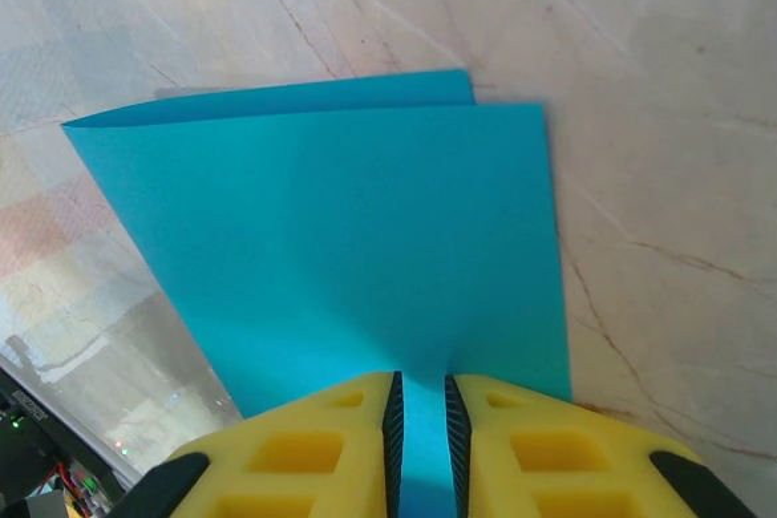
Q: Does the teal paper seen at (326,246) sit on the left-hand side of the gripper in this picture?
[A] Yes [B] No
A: A
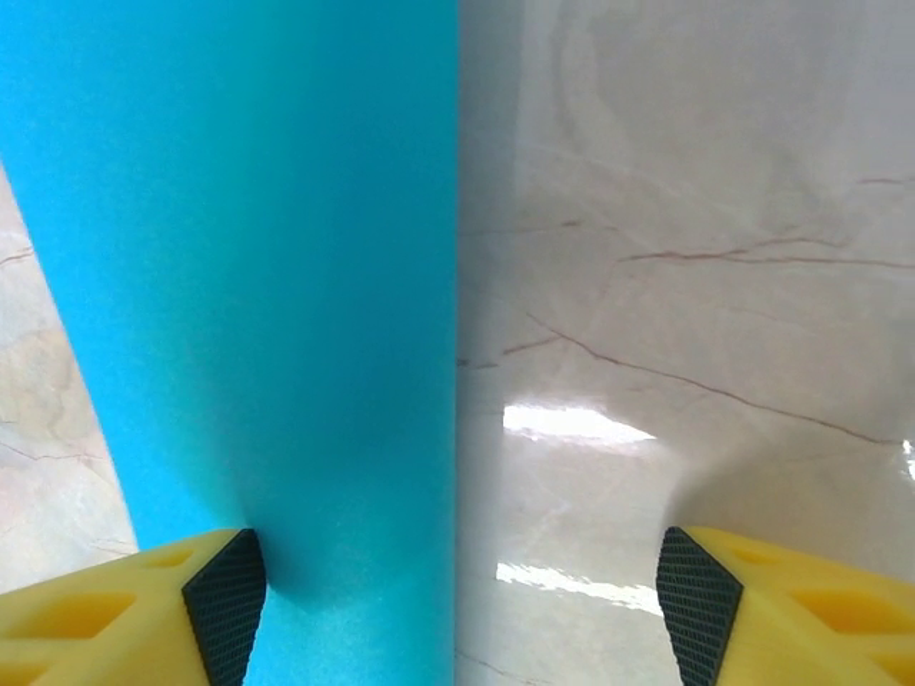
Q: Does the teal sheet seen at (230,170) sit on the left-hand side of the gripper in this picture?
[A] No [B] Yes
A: B
